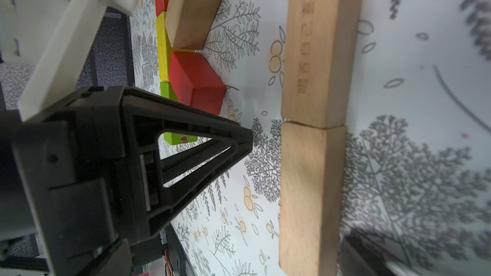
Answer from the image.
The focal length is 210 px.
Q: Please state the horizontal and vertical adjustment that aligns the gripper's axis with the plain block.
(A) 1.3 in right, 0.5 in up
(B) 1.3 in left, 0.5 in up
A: A
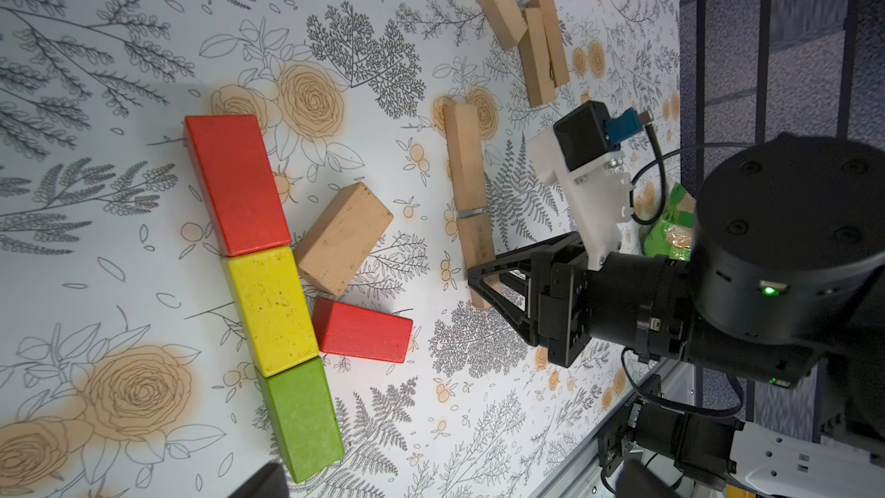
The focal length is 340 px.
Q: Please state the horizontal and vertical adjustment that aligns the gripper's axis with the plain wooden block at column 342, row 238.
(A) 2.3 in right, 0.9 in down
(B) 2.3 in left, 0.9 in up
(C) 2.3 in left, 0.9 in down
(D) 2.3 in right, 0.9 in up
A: B
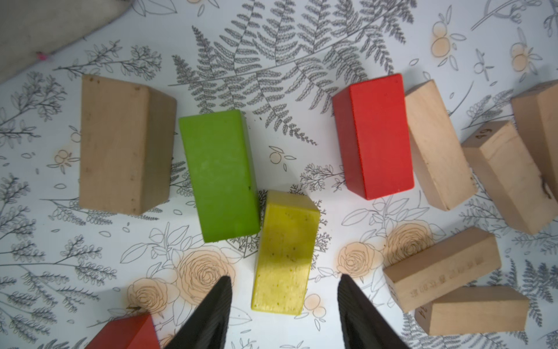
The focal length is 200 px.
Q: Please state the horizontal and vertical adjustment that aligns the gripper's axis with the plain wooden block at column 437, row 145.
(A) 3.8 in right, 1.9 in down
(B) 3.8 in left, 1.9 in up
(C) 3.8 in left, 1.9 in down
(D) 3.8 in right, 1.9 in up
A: D
